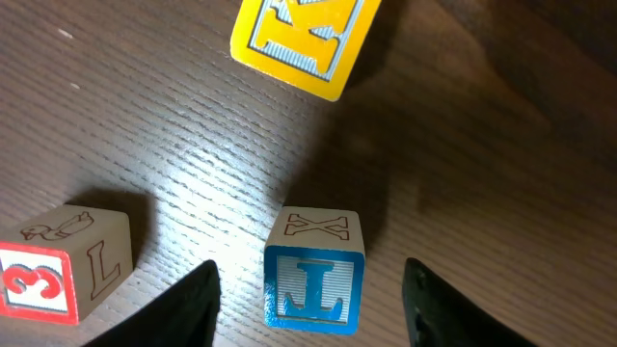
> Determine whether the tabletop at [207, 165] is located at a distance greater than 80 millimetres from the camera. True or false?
true
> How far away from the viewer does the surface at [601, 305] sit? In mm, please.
~121 millimetres
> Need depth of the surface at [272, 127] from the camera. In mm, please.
~113 millimetres
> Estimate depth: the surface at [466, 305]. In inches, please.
~2.7 inches
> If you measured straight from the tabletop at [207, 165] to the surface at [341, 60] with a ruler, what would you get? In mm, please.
~67 millimetres
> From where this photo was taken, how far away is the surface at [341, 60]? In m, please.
~0.077 metres
